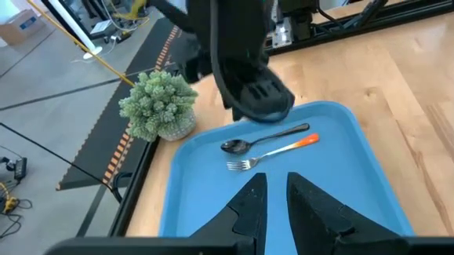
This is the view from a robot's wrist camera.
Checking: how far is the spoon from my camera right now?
about 18.8in
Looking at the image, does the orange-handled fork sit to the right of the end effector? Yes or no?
no
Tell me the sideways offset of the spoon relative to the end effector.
left 1.6in
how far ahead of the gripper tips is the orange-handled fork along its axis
about 12.7in
